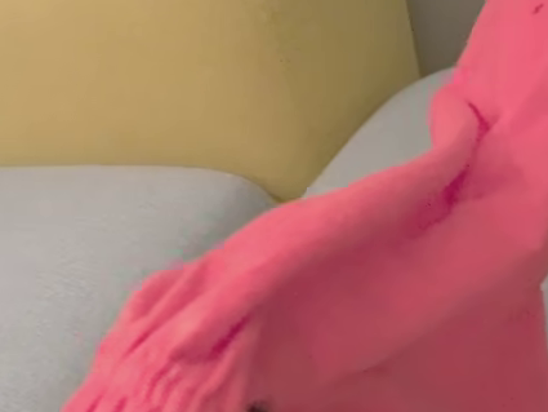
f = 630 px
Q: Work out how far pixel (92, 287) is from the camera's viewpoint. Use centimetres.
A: 62.1 cm
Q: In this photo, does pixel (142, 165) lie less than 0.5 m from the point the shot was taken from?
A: no
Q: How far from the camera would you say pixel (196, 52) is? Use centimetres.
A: 74.0 cm
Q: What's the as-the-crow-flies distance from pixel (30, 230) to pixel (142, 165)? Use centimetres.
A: 21.1 cm
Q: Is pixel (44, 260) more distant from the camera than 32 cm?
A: yes
